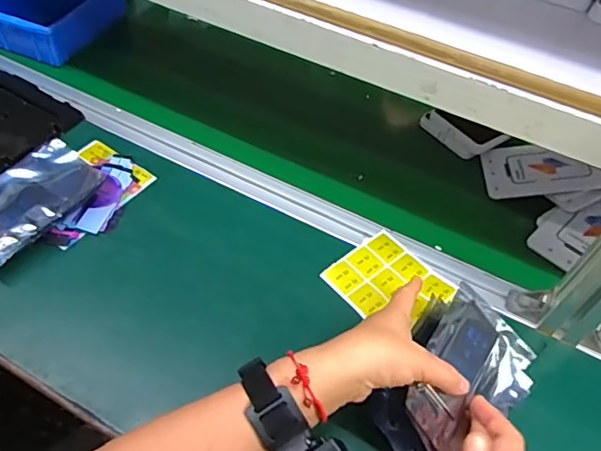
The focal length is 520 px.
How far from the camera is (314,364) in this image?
1.265 ft

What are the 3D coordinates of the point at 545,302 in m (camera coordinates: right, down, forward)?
(0.241, 0.077, 0.535)

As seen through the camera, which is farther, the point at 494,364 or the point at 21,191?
the point at 21,191

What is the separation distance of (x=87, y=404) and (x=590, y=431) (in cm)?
45.2

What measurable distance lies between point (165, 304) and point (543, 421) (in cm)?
37.1

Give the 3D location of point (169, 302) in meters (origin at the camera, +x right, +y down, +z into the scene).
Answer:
(-0.131, 0.076, 0.507)

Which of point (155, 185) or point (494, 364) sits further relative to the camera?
point (155, 185)

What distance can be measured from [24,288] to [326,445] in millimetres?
331

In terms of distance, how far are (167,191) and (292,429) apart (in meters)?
0.326

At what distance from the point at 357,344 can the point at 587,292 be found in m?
0.231

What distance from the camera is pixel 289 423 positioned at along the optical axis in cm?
37.5

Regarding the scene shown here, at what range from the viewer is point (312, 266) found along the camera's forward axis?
55.5 centimetres

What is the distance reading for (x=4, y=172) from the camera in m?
0.556

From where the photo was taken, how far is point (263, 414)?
373mm

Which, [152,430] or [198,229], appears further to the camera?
[198,229]

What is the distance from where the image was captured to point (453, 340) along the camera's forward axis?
455mm

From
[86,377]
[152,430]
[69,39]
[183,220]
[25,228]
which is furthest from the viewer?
[69,39]

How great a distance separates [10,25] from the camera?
0.708 meters

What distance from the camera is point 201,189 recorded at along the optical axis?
1.964 ft

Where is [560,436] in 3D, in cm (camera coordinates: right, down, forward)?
(23.4, 19.1, 48.8)

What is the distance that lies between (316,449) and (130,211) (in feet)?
1.095

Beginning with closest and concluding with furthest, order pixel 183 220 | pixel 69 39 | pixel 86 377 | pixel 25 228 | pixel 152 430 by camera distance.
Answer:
pixel 152 430 < pixel 86 377 < pixel 25 228 < pixel 183 220 < pixel 69 39

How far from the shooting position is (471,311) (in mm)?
474
